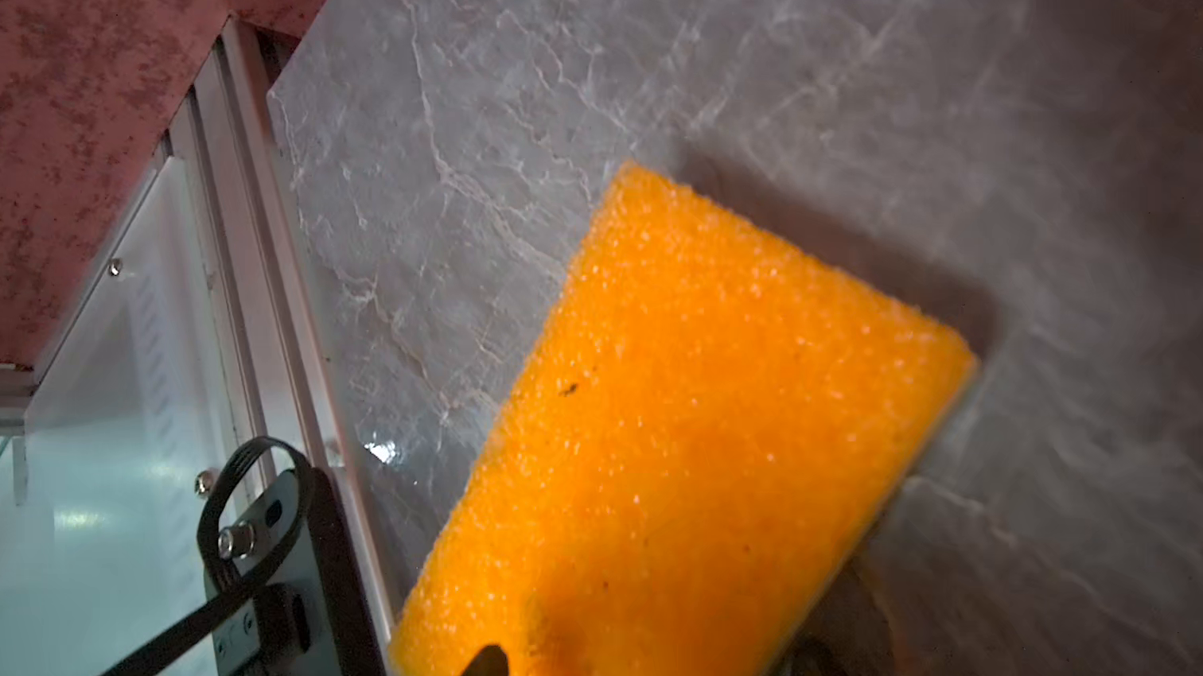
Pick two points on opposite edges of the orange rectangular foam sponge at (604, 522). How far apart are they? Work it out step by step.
Actual span ≈ 7.2 cm
Endpoints: (480, 456), (798, 626)
Span in pixels = √((798 - 480)² + (626 - 456)²) = 361 px
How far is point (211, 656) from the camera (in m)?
0.203
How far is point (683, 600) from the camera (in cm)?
9.1
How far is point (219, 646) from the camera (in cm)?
17.0
